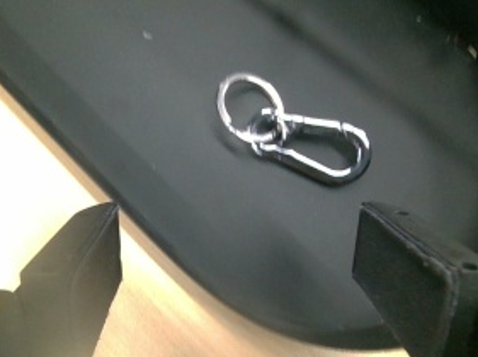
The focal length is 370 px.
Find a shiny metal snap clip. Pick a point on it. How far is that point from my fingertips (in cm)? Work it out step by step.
Where the fingertips would meet: pixel (234, 225), depth ≈ 11.2 cm
Shiny metal snap clip: pixel (274, 126), depth ≈ 15.5 cm
Forward = object depth - fingertip depth = 15.5 - 11.2 = 4.3 cm
Right of the fingertips ≈ 2.0 cm
Down from the fingertips ≈ -3.9 cm
Total distance = sqrt(forward^2 + right^2 + down^2) = sqrt(4.3^2 + 2.0^2 + (-3.9)^2) = 6.1 cm
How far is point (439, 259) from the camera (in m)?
0.07
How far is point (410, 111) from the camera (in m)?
0.15
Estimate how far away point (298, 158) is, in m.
0.15
